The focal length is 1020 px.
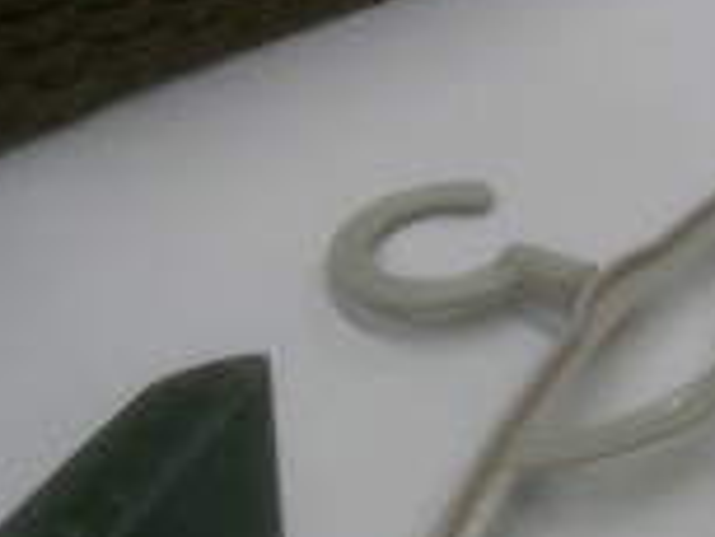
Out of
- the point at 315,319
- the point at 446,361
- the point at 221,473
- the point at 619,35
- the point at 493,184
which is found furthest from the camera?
the point at 619,35

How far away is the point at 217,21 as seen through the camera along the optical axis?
0.391m

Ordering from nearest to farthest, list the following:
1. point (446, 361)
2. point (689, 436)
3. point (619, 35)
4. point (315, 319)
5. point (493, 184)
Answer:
point (689, 436) < point (446, 361) < point (315, 319) < point (493, 184) < point (619, 35)

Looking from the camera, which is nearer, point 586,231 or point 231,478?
point 231,478

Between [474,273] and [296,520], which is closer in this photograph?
[296,520]

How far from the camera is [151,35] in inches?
14.96

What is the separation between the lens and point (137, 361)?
0.286m

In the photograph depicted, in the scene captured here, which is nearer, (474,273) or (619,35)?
(474,273)

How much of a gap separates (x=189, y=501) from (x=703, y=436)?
184 millimetres

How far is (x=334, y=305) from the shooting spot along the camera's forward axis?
292 mm

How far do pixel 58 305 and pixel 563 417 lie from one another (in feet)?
0.492

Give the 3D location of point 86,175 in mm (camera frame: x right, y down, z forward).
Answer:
(-86, -30, 357)

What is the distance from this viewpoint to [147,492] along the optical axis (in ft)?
0.249

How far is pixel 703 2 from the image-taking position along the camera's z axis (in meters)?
0.394

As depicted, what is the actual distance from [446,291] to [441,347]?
0.051 feet

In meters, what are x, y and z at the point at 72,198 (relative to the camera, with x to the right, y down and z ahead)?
(-0.088, -0.021, 0.348)

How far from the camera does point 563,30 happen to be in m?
0.390

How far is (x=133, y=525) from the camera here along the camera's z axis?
0.073m

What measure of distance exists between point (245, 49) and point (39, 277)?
0.130 metres

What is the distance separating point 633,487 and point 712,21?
22.6cm

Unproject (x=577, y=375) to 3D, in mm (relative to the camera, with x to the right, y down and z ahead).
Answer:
(56, 27, 251)

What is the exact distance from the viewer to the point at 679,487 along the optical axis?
0.740ft

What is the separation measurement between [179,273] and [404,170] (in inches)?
3.09
